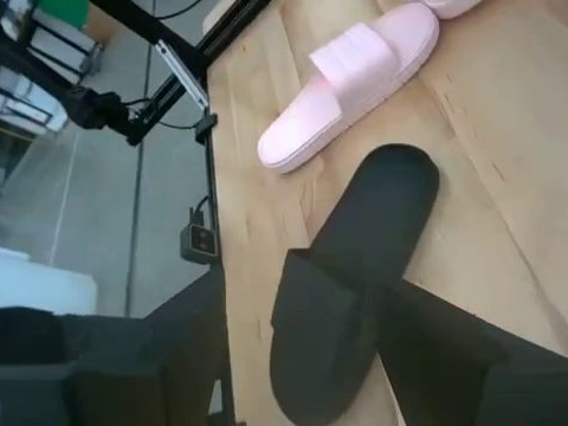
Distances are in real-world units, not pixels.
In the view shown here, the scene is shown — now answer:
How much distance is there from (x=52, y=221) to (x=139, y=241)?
225.2 centimetres

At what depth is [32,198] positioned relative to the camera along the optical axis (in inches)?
199.26

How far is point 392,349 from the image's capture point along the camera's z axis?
0.092m

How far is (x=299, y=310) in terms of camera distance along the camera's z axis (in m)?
0.346

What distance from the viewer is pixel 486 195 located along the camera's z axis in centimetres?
32.8

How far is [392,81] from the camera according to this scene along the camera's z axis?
0.418 m

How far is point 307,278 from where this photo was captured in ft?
1.119

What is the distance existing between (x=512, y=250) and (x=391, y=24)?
277 mm

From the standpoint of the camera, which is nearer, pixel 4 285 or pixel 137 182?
pixel 4 285

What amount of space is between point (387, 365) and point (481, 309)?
0.245 m

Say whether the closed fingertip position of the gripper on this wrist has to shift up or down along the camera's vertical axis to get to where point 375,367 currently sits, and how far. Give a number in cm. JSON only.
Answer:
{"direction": "down", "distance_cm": 11.7}

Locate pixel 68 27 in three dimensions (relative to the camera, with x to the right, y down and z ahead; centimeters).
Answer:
(-304.0, -260.7, 523.1)

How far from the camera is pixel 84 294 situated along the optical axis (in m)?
2.761

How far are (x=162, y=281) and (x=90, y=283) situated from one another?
3.205 ft

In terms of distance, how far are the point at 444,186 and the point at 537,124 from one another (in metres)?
0.085

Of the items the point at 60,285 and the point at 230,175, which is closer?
the point at 230,175

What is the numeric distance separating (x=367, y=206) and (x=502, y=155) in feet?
0.396

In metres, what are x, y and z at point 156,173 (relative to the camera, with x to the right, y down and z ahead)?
(-0.966, -0.300, 2.867)

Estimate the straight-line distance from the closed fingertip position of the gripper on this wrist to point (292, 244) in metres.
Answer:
0.353

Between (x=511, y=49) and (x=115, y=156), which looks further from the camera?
(x=115, y=156)

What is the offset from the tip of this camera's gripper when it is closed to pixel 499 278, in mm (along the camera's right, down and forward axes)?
(159, 31, 190)

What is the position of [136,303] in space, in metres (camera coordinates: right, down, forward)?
(-0.950, 0.583, 2.421)

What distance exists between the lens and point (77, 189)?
161.58 inches

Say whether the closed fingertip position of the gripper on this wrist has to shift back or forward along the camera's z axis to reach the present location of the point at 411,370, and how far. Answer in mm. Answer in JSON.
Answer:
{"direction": "back", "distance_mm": 26}

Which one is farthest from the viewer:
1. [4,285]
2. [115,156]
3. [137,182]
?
[115,156]

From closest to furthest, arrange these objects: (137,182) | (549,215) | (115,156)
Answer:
(549,215) → (137,182) → (115,156)

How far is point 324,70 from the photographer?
1.402 feet
